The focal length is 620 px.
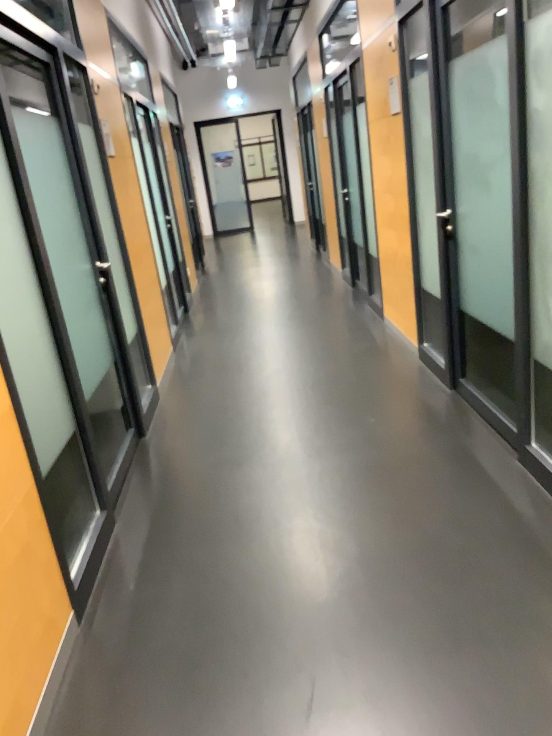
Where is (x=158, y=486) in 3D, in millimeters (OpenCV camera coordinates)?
(-566, 612, 2998)

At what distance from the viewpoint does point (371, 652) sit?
1.82 meters

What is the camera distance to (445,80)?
3.06 m

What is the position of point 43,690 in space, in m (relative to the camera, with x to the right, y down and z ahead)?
(-0.65, 0.93, 1.74)

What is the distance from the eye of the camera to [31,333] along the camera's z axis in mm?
2076

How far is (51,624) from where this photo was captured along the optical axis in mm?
1865

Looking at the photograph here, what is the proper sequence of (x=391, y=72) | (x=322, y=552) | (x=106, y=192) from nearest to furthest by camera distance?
(x=322, y=552)
(x=106, y=192)
(x=391, y=72)

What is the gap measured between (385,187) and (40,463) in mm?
3378

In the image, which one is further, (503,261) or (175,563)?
(503,261)

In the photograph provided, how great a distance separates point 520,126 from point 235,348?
9.94 ft

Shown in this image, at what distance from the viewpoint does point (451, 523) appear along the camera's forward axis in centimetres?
238

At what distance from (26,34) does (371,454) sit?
2313mm

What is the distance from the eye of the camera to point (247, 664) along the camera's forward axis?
1.84 metres

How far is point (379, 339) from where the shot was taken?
4.73 meters

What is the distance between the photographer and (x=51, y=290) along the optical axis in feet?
7.51

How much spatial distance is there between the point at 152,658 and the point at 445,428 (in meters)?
1.87

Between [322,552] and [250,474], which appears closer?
[322,552]

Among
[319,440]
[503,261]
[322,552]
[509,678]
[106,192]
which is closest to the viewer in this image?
[509,678]

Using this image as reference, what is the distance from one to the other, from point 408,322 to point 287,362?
0.92 m

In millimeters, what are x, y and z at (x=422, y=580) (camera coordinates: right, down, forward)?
(500, 746, 2084)

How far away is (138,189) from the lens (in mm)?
4156

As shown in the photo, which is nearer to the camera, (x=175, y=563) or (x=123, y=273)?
(x=175, y=563)

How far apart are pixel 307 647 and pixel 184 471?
139 centimetres
